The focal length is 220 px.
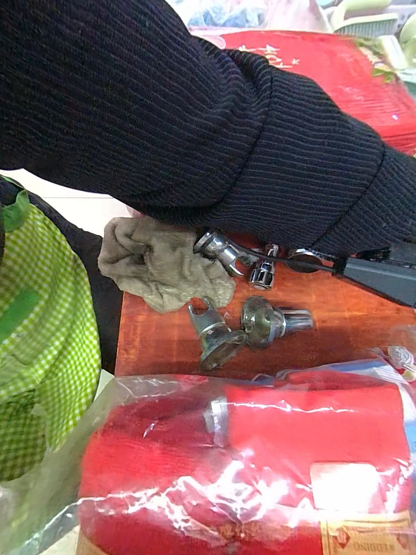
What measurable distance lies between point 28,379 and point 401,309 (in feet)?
1.771

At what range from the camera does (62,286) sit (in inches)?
13.25

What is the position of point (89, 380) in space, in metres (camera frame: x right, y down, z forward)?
(-0.182, 0.159, 0.340)

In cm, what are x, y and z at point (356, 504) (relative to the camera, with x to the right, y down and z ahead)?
(8.7, 13.4, 13.0)

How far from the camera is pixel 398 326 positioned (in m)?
0.295

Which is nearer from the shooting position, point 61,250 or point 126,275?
point 126,275

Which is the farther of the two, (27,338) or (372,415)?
(27,338)

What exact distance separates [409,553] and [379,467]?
0.039m

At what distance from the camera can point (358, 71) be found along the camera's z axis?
0.834 feet

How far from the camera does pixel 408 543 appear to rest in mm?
125

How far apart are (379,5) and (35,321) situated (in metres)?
0.800

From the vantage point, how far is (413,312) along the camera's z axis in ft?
0.983

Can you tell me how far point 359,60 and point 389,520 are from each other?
0.415 meters

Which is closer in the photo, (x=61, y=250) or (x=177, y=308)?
(x=177, y=308)

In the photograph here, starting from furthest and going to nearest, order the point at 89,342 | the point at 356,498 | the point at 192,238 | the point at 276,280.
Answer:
the point at 89,342
the point at 276,280
the point at 192,238
the point at 356,498

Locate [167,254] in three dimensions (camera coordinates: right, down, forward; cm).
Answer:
(-4.9, -2.8, 27.1)

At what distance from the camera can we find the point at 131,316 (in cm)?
29.6

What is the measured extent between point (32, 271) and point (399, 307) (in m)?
0.488

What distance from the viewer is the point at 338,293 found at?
0.311 metres

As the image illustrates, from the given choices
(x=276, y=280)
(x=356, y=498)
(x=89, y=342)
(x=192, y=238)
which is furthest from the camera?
(x=89, y=342)

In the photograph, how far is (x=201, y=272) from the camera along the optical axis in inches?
10.93

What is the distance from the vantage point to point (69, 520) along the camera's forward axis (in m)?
0.139

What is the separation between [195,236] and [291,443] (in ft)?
0.740
